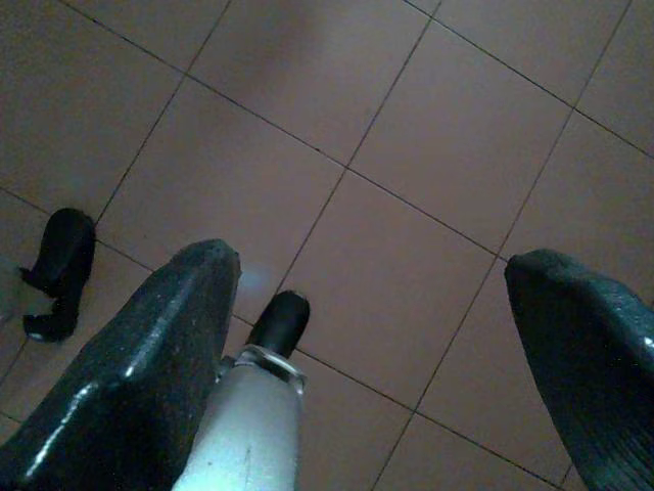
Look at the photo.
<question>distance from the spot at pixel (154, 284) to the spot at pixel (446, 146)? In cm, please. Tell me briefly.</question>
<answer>Around 69.5 cm, point to point.</answer>
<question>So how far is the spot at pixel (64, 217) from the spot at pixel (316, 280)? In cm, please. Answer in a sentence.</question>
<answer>My estimate is 39.2 cm.</answer>
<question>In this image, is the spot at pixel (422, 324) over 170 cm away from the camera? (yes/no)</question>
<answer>no</answer>
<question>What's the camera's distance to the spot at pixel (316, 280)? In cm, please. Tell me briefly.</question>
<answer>67.6 cm or so.</answer>
